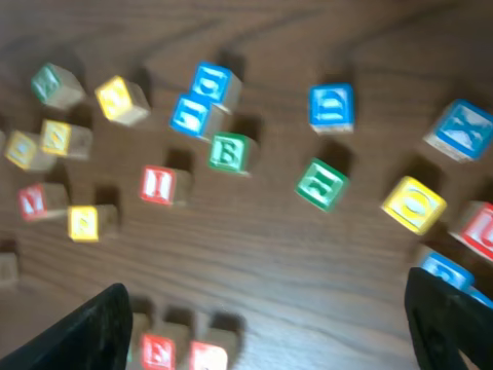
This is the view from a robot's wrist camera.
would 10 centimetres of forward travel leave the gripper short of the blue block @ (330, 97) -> Yes
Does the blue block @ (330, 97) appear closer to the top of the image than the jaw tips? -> Yes.
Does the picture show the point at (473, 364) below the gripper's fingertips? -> Yes.
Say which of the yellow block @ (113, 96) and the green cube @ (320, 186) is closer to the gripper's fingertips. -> Closer one's the green cube.
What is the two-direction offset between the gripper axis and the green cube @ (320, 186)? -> It's 4.6 centimetres right and 3.5 centimetres down.
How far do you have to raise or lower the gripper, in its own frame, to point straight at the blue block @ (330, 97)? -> Should be 2.6 centimetres up.
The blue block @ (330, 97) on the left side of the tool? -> No
